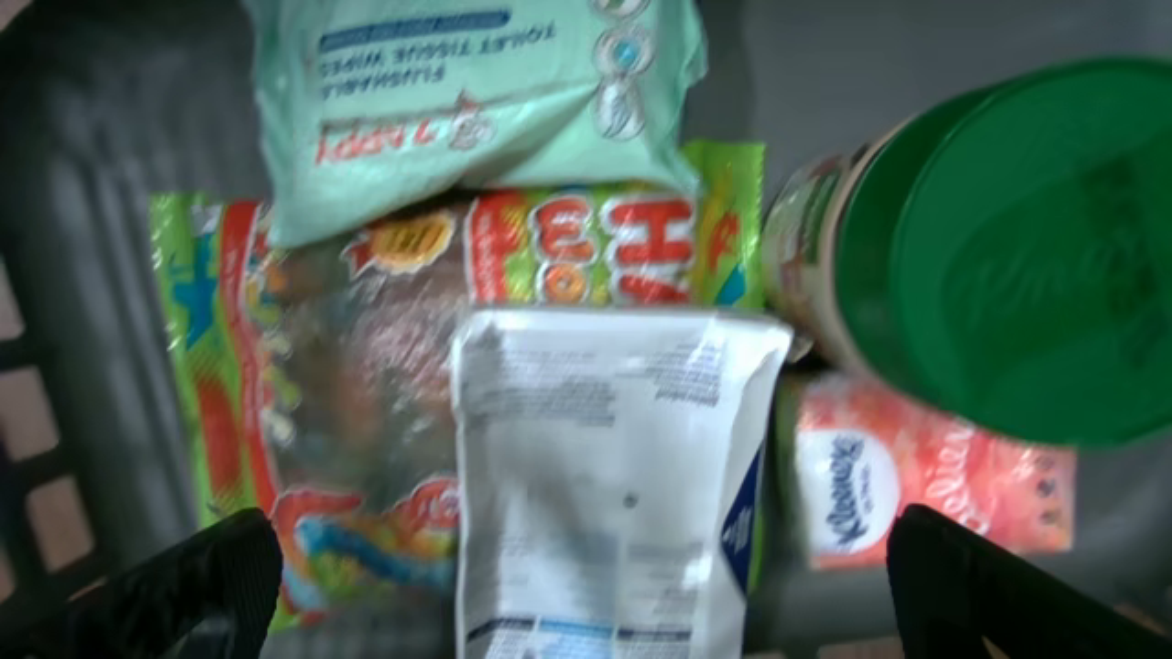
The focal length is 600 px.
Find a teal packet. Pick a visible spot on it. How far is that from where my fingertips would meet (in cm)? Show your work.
Where the fingertips would meet: at (581, 540), depth ≈ 9.5 cm
Teal packet: at (429, 97), depth ≈ 14.3 cm
Forward = object depth - fingertip depth = 14.3 - 9.5 = 4.8 cm
Right of the fingertips ≈ -3.7 cm
Down from the fingertips ≈ -9.0 cm
Distance = sqrt(forward^2 + right^2 + down^2) = sqrt(4.8^2 + (-3.7)^2 + (-9.0)^2) = 10.9 cm
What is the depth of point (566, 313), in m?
0.135
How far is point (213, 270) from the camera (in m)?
0.167
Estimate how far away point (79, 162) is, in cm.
18.4
